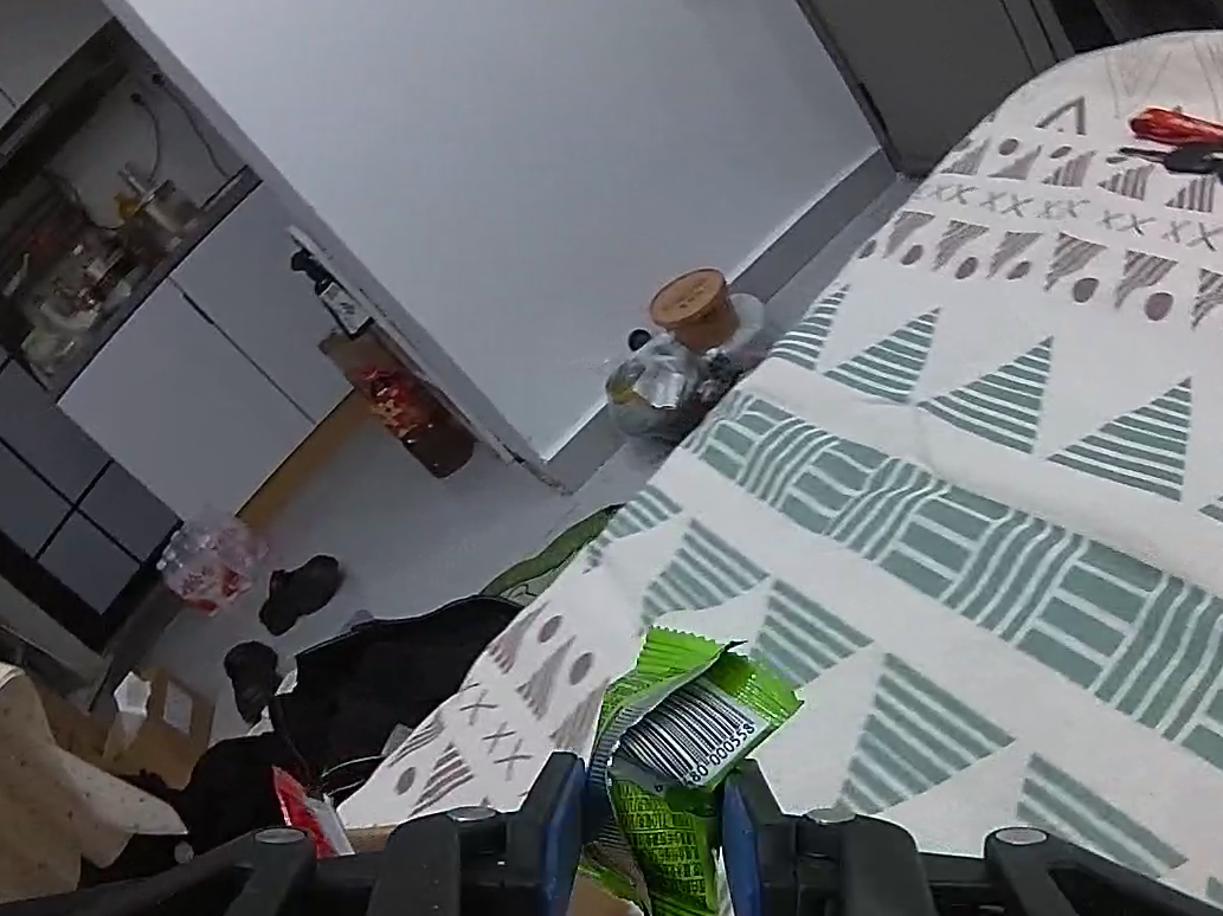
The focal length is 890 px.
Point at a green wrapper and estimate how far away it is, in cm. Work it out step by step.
Location: (692, 709)
Edges: (631, 899), (722, 643)
Size in the image = sqrt((722 - 631)^2 + (899 - 643)^2) = 272 px
Physical size: about 4.4 cm
Distance = focal length * physical size / size in the image = 890 * 4.4 / 272 = 14.4 cm
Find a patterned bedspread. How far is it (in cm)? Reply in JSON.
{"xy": [1152, 516], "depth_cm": 29.9}
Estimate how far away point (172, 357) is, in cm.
214.8
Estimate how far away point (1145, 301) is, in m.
0.367
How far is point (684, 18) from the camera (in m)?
1.293
